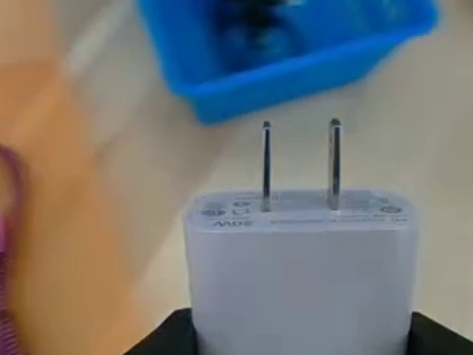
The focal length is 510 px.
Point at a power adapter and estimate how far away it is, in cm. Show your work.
Position in the image: (302, 253)
Opposite edges: (190, 277), (414, 277)
Apparent span = 414 - 190 = 224 px
Actual span ≈ 3.8 cm
Distance from the camera = focal length · actual span / apparent span = 510 · 3.8 / 224 = 8.7 cm
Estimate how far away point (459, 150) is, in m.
0.256
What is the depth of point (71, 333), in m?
0.222
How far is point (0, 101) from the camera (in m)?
0.246
